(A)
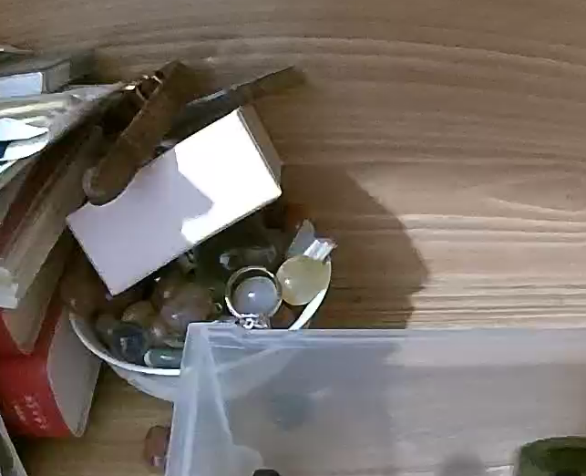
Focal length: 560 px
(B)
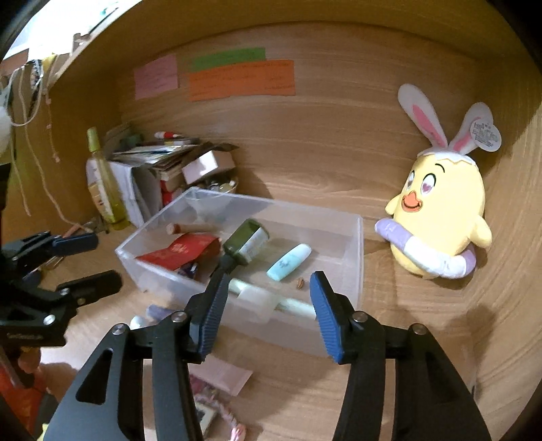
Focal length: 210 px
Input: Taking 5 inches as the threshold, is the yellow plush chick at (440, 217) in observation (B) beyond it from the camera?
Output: Yes
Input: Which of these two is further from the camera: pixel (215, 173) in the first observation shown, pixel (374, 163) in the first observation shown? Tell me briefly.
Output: Pixel (374, 163) in the first observation shown, it's more distant.
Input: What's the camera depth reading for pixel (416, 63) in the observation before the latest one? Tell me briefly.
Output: Around 9.3 inches.
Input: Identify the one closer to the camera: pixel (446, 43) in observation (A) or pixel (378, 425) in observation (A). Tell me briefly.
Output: Pixel (378, 425) in observation (A) is closer to the camera.
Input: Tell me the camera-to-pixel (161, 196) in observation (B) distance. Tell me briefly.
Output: Roughly 14.2 inches from the viewpoint.
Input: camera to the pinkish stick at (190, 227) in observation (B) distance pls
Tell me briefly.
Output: Roughly 11.7 inches.
